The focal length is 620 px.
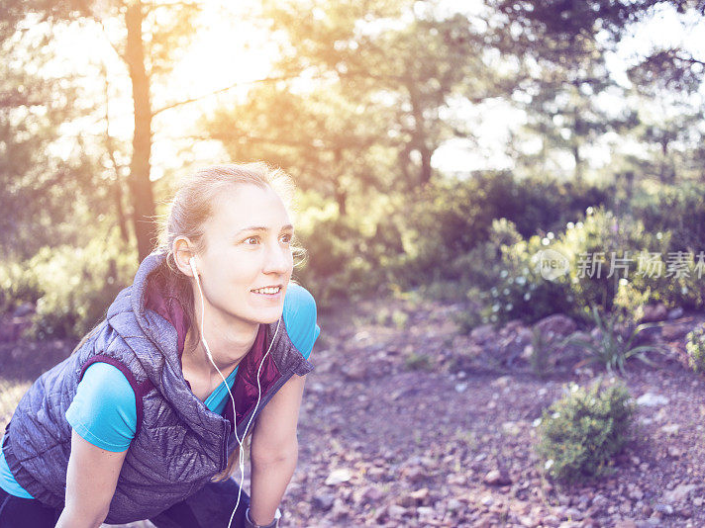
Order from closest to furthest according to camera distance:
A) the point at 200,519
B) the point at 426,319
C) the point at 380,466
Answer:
the point at 200,519
the point at 380,466
the point at 426,319

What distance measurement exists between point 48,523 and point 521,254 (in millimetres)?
5252

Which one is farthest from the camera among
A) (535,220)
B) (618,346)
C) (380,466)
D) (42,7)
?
(535,220)

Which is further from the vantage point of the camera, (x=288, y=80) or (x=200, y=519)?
(x=288, y=80)

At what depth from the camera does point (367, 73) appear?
799 centimetres

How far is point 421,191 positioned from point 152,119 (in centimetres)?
560

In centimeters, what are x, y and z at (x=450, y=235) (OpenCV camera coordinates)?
(148, -43, 941)

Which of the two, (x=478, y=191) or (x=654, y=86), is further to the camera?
(x=478, y=191)

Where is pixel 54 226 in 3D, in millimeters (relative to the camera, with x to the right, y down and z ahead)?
(-4587, -573, 9653)

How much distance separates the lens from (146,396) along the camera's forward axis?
1664 mm

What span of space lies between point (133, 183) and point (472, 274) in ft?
14.2

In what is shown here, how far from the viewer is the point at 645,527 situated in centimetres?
279

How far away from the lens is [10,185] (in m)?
7.77

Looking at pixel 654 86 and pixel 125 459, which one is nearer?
pixel 125 459

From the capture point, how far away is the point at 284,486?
2.35 meters

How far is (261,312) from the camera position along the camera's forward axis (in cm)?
185

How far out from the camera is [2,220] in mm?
7840

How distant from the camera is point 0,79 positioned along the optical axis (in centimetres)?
750

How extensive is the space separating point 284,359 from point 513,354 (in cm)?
372

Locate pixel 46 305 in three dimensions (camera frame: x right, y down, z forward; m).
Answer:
(-4.00, 0.54, 8.17)

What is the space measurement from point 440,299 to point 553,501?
4.89 metres

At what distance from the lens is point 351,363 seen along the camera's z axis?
6.07 metres

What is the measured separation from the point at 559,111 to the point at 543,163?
2.44m
